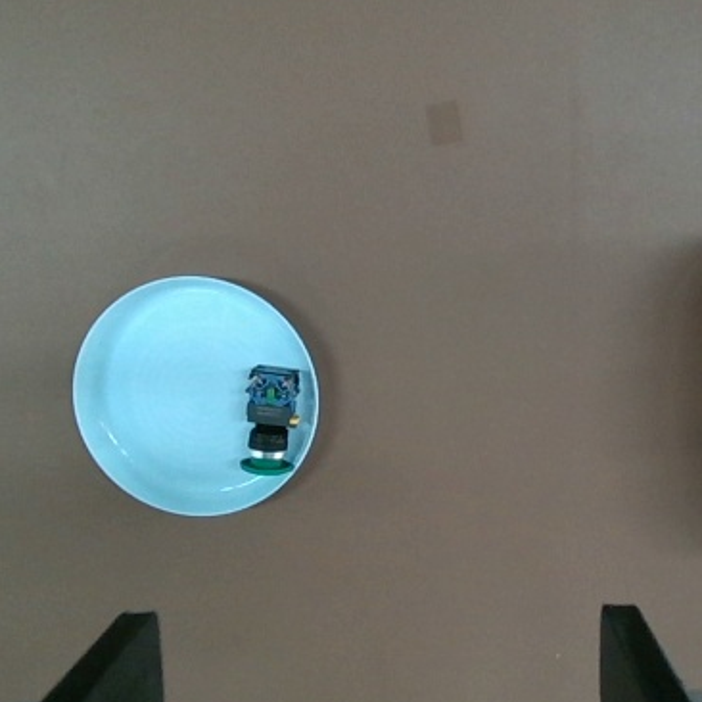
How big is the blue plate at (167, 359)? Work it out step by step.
Actual size ~ 18.4 cm
Edge pixels: (108, 309), (283, 484)
Size in pixels = sqrt((283 - 108)**2 + (484 - 309)**2) = 247 px
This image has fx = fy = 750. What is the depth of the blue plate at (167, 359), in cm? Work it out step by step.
Distance = focal length * actual size / size in pixels = 750 * 18.4 / 247 = 55.9 cm
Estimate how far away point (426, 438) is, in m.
0.578
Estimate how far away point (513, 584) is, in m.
0.595
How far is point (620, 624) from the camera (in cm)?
13.7
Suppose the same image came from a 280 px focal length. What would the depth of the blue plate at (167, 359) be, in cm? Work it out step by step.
Distance = focal length * actual size / size in pixels = 280 * 18.4 / 247 = 20.9 cm
